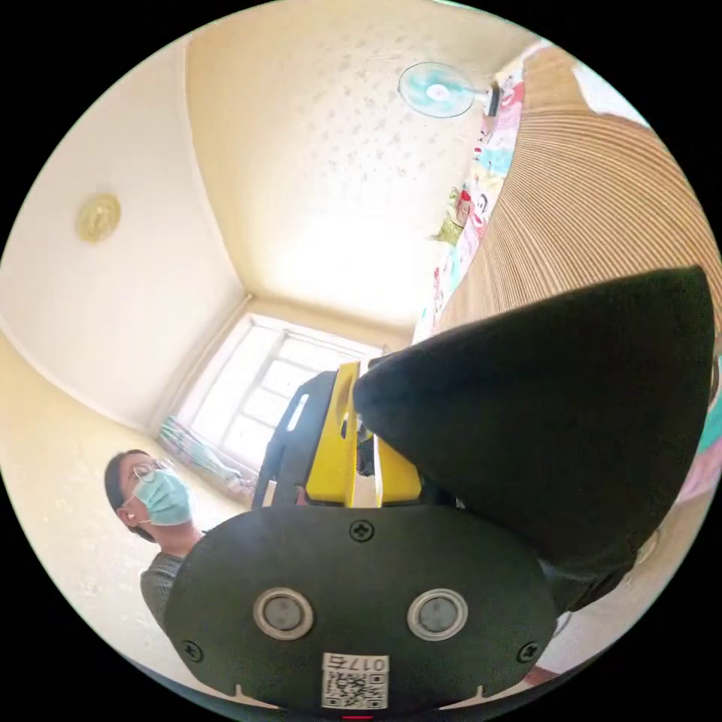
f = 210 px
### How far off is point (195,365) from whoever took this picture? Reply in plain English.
About 2.27 m from the camera.

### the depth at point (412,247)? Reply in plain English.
I'd say 1.65 m.

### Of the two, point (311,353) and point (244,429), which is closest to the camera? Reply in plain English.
That's point (244,429).

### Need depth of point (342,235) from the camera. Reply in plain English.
That's 1.74 m.

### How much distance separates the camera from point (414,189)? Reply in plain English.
Its depth is about 1.21 m.

